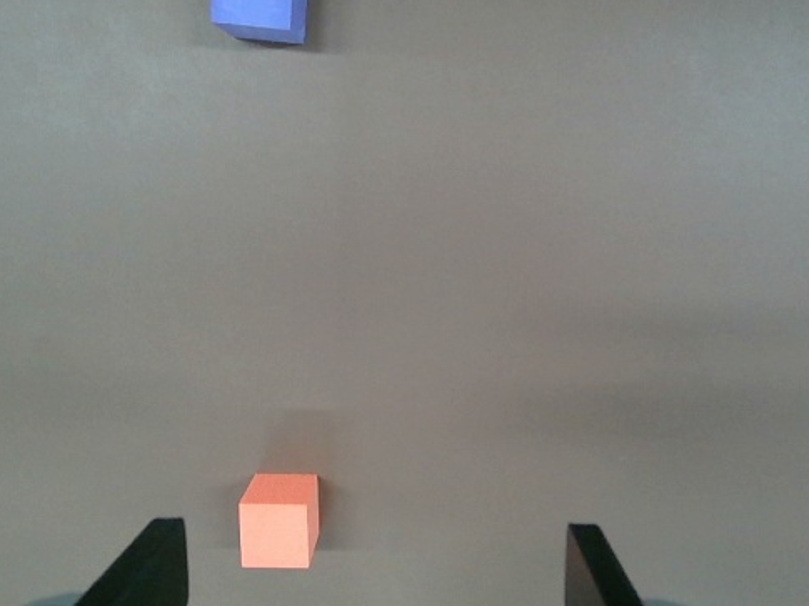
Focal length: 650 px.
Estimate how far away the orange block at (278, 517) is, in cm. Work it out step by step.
True size ~ 8.4 cm
Edge pixels: (278, 473), (278, 568)
Size in the image = 568 - 473 = 95 px
Depth = focal length * true size / size in the image = 650 * 8.4 / 95 = 57.5 cm
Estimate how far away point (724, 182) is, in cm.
56.3
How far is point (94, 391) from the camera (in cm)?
59.7
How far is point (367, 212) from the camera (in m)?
0.566
